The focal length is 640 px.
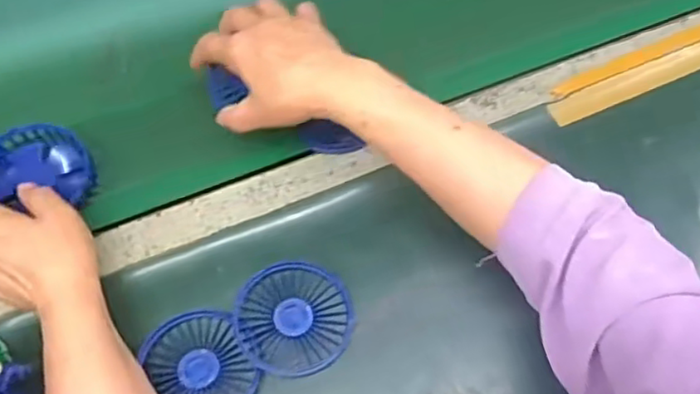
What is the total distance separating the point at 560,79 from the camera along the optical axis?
570 mm

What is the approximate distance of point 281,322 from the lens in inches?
19.68

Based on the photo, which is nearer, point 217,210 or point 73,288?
point 73,288

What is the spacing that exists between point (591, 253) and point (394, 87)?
171mm

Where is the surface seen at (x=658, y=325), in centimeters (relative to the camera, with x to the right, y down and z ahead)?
(16.6, 6.9, 32.6)

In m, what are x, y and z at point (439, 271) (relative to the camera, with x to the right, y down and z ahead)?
(0.074, 0.060, 0.510)

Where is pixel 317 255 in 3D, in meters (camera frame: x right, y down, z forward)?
(-0.024, 0.048, 0.529)

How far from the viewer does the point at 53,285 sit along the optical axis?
0.462 meters

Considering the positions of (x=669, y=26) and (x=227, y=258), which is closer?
(x=227, y=258)

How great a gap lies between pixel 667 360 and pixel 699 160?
306 millimetres

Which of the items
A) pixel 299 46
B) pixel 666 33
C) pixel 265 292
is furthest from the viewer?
pixel 666 33

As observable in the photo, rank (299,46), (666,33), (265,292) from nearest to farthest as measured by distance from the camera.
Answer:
(299,46)
(265,292)
(666,33)

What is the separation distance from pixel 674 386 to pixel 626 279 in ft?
0.264

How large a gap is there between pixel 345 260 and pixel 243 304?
8.7 cm

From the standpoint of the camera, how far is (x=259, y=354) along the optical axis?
492 millimetres

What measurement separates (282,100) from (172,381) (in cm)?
22.2

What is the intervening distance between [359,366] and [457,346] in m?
0.078

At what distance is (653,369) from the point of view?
31.3 centimetres

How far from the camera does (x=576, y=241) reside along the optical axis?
1.317 feet

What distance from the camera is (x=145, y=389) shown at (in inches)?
17.74

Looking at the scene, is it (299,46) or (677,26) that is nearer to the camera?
(299,46)

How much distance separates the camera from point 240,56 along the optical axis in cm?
46.6

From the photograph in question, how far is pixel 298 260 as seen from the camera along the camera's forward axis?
1.718ft
